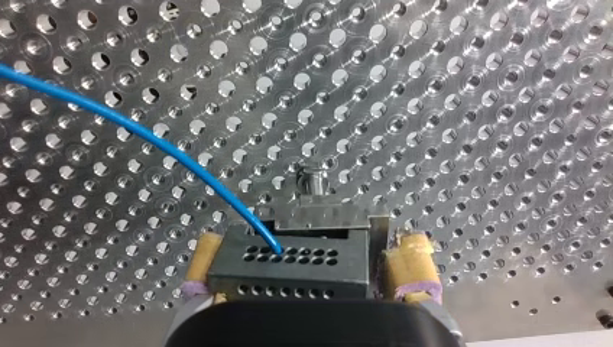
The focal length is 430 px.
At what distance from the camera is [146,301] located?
0.999 ft

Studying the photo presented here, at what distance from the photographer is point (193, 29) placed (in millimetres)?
215

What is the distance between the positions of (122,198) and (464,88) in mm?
206

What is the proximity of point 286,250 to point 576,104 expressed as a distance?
0.680 ft

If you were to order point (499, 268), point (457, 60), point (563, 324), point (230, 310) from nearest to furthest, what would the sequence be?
point (230, 310) → point (457, 60) → point (499, 268) → point (563, 324)

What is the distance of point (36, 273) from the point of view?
290 millimetres

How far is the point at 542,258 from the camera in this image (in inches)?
11.63

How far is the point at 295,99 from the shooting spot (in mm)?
234

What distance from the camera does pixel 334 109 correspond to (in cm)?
23.7

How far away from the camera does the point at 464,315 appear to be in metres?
0.321

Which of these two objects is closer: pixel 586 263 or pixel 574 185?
pixel 574 185

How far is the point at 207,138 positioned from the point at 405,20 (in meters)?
0.121

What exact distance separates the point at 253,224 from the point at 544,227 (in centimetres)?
23.7

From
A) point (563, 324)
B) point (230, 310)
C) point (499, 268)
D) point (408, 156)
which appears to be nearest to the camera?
point (230, 310)

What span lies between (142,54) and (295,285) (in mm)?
165

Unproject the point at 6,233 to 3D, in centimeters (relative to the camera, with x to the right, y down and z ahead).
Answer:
(-18.8, 3.0, 27.2)

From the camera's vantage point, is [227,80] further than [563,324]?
No

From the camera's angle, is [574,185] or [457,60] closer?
[457,60]

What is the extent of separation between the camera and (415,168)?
25.7 centimetres

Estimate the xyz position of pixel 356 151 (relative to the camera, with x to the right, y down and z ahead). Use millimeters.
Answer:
(28, -20, 251)

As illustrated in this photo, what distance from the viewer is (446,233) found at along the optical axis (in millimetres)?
282

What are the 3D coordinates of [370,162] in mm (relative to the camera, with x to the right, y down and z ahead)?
(37, -14, 255)

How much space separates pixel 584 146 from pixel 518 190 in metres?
0.043
